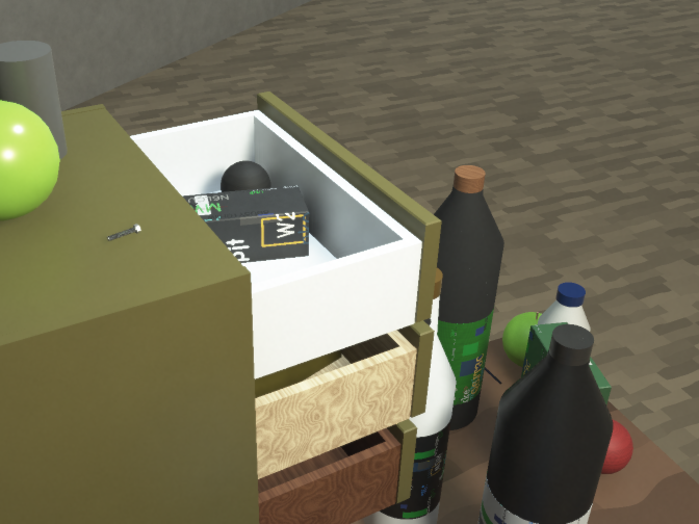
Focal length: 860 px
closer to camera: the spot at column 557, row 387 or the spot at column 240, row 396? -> The spot at column 240, row 396
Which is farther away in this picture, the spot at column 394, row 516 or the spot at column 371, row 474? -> The spot at column 394, row 516
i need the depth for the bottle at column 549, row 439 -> 646 millimeters
